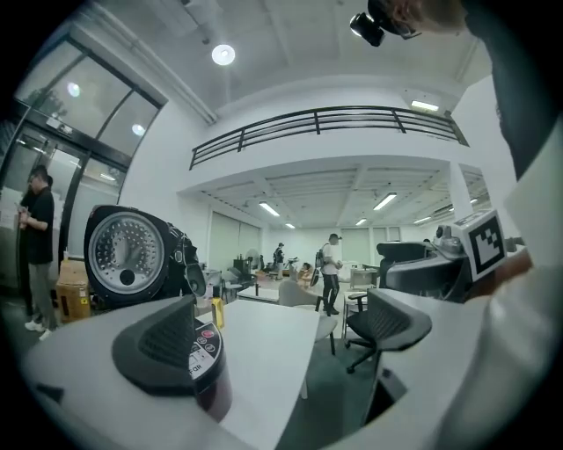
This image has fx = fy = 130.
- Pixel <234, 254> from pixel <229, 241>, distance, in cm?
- 57.2 cm.
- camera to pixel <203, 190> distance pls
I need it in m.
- 3.180 m.
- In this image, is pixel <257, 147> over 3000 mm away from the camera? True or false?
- False.
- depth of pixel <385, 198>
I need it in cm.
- 259.1 cm.
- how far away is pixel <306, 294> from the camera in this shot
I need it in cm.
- 132.6 cm.
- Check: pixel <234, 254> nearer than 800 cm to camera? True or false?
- True.
